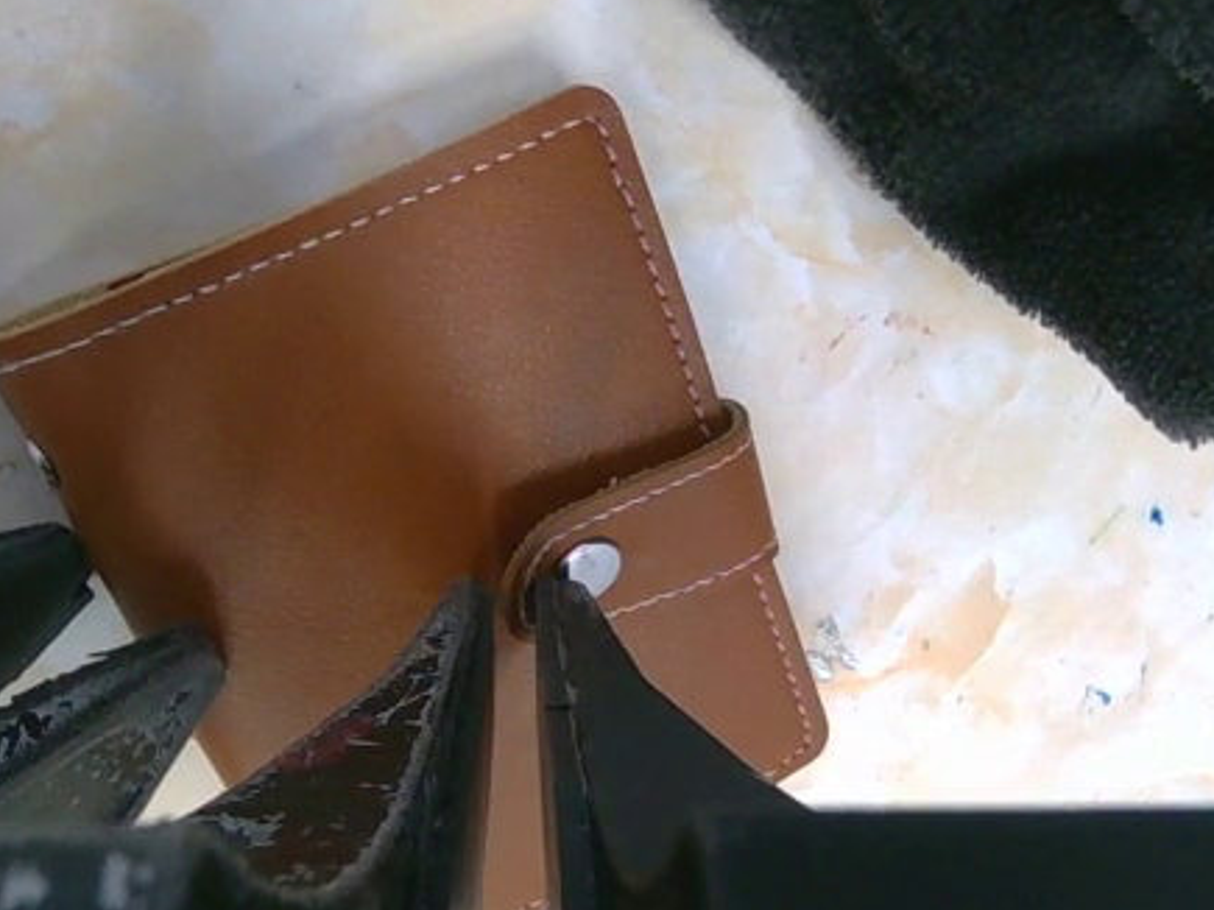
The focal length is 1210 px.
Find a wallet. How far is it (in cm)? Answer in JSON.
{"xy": [380, 403], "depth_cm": 14.5}
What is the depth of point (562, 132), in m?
0.140
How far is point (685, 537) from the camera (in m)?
0.157
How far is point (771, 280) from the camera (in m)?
0.167
